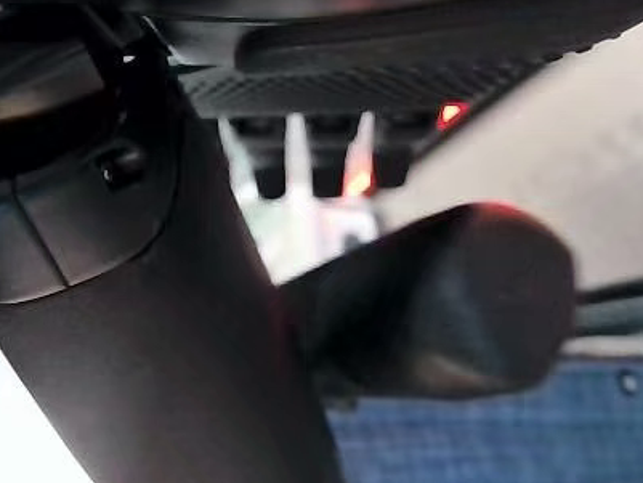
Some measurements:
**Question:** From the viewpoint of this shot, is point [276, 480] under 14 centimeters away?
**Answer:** Yes

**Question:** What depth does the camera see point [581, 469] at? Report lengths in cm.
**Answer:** 30.1 centimeters

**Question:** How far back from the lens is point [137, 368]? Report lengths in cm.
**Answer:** 6.4 centimeters

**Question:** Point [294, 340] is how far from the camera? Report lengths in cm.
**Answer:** 7.8 centimeters

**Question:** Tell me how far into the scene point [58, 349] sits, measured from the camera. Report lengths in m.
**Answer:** 0.062 meters

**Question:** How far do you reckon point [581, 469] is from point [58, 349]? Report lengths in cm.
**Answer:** 32.6 centimeters

